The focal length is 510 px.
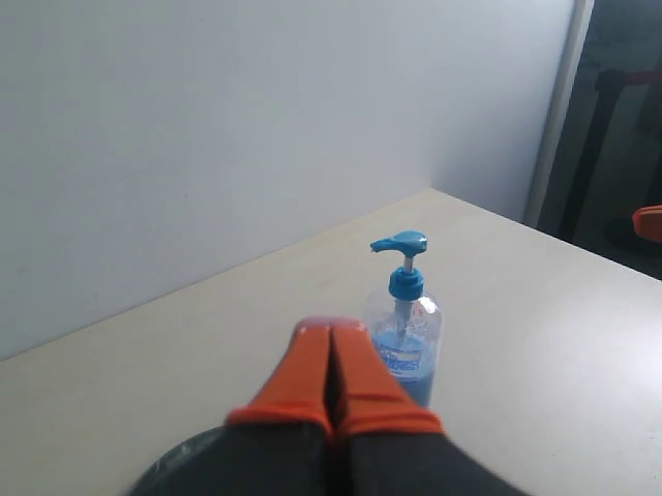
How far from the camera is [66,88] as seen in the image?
23.80 inches

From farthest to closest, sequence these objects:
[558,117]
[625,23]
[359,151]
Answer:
[625,23] > [558,117] > [359,151]

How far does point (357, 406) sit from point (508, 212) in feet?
5.36

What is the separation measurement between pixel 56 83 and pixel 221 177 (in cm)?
27.1

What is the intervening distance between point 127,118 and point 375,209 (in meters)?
0.59

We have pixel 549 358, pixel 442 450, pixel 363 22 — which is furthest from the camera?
pixel 363 22

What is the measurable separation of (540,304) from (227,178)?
0.55 metres

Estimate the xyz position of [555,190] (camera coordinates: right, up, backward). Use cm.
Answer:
(89.0, 13.5, -202.0)

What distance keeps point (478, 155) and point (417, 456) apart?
4.396ft

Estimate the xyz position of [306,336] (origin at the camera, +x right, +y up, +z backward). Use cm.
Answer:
(-0.5, -2.4, -10.9)

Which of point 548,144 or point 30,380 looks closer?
point 30,380

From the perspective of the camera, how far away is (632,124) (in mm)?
2047

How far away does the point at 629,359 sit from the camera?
2.383 ft

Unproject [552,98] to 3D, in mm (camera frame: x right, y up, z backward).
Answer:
(648, 368, -1494)

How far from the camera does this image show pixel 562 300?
0.85m

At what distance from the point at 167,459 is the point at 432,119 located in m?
0.85

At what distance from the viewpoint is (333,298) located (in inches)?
32.55

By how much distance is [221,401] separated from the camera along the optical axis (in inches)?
24.94

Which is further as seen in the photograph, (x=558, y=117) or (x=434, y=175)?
(x=558, y=117)

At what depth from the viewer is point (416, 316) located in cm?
52.1

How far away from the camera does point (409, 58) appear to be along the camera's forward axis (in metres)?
0.99

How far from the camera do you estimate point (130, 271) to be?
76.5 centimetres

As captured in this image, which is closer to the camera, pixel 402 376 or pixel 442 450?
pixel 442 450
